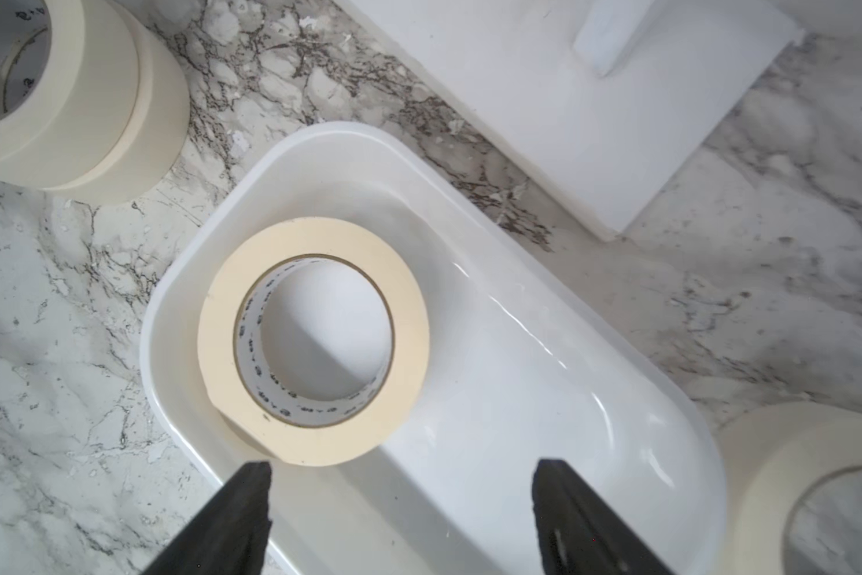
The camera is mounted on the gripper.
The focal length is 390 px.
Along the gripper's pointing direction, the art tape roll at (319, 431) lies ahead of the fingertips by 0.065 m.
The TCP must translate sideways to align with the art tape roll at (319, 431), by 0.034 m to the left.
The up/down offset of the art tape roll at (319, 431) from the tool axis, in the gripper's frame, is 0.054 m down.
